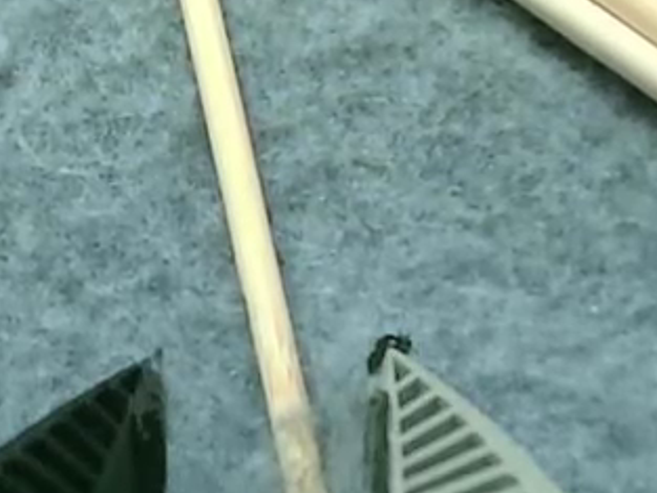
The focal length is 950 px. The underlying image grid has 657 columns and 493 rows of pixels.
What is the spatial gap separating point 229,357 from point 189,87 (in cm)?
4.0

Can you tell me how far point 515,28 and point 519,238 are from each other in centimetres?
3.0

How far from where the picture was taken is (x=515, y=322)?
0.444 ft

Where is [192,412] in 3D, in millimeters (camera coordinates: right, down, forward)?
(-19, 24, 134)

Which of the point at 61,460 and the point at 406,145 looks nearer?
the point at 61,460

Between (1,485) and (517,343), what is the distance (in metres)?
0.072

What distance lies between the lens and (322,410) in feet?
0.442

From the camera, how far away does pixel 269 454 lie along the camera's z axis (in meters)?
0.134

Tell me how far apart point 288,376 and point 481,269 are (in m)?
0.031

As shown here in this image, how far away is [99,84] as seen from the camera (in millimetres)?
139

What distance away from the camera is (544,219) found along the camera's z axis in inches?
5.38

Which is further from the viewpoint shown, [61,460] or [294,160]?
[294,160]

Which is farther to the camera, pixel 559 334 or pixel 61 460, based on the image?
pixel 559 334

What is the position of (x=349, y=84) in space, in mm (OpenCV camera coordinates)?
(3, -23, 139)

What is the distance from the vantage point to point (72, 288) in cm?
13.6

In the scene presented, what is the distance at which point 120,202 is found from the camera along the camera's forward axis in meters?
0.137

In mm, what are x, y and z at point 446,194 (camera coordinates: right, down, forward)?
(16, -7, 137)

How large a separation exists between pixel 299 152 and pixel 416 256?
2.2 centimetres

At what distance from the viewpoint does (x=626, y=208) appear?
5.39 inches

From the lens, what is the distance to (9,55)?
0.139 metres

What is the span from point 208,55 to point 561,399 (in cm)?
6.9
